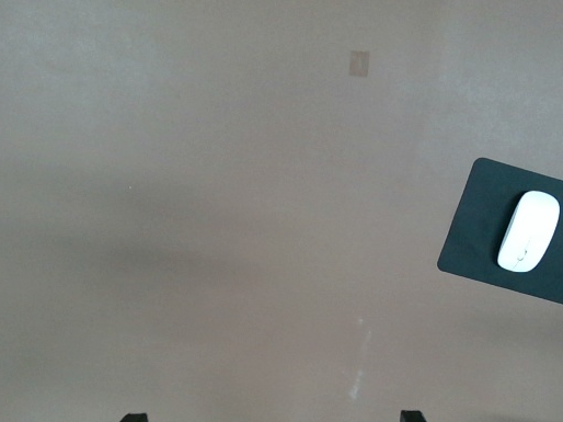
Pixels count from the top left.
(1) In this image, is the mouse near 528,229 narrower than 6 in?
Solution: yep
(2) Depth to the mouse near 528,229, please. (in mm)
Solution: 552 mm
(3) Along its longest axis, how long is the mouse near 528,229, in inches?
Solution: 4.3 in
